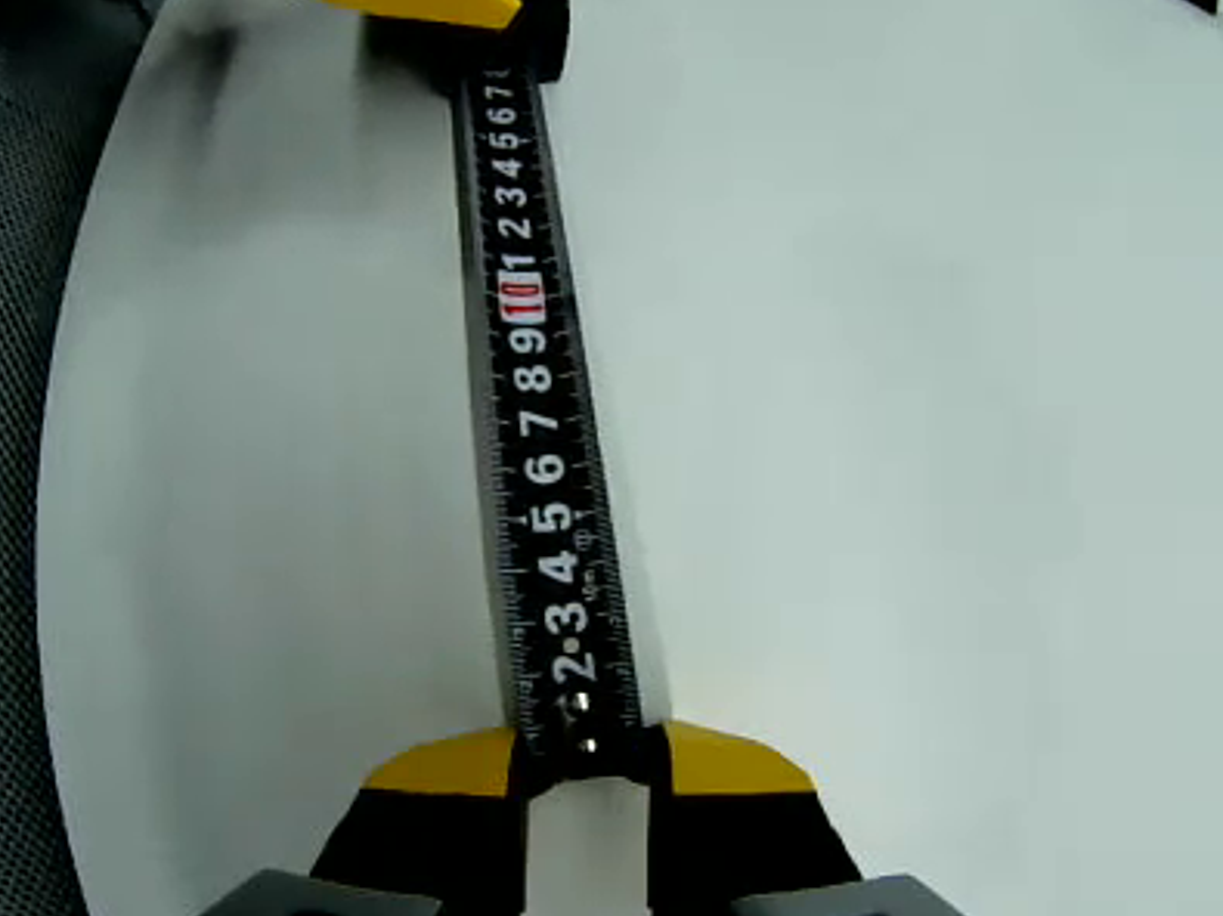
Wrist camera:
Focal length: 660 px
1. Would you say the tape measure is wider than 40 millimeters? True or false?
false
